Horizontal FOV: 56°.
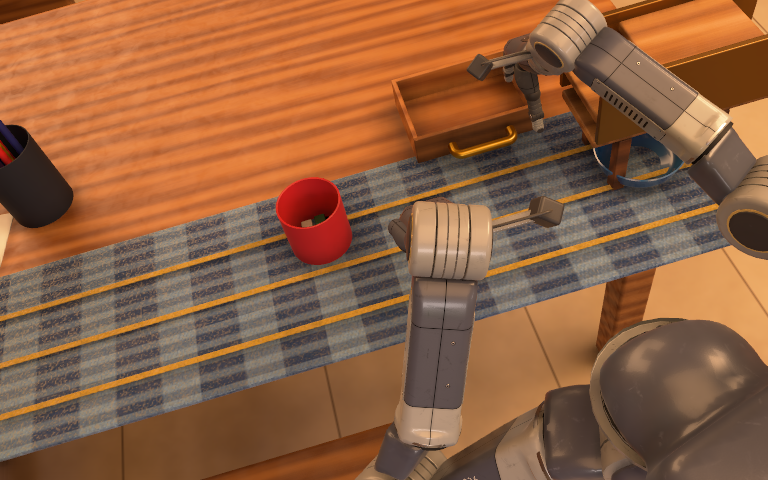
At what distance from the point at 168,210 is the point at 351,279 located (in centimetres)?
38.2

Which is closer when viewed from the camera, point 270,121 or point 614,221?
point 614,221

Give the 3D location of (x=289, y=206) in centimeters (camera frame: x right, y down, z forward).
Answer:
(-14.9, -5.3, 113.7)

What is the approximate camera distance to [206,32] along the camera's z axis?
5.124 feet

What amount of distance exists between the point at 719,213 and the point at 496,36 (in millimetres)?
722

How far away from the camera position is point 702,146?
0.78 m

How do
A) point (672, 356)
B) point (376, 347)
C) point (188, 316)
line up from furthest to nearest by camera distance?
point (188, 316) > point (376, 347) > point (672, 356)

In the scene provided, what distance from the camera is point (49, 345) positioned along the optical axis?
1.12m

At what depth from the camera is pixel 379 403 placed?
181.3cm

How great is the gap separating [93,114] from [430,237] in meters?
1.09

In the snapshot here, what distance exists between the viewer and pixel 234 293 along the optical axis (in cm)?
112.9

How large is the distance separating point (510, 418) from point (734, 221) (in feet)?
3.44

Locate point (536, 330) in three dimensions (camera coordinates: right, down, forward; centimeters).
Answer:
(39.4, 23.4, 186.5)

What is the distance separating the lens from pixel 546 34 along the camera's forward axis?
81.3 cm

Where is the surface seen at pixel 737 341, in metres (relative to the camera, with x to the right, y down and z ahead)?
(0.244, 0.070, 0.498)

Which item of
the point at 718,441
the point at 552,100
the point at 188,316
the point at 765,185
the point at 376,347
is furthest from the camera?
the point at 552,100

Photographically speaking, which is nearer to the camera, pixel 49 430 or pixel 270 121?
pixel 49 430

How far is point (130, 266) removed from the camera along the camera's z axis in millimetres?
1193

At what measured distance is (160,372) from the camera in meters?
1.06

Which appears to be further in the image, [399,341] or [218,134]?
[218,134]

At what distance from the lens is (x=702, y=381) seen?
18.65 inches

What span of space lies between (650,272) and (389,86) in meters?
0.64

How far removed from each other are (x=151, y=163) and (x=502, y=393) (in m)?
0.99
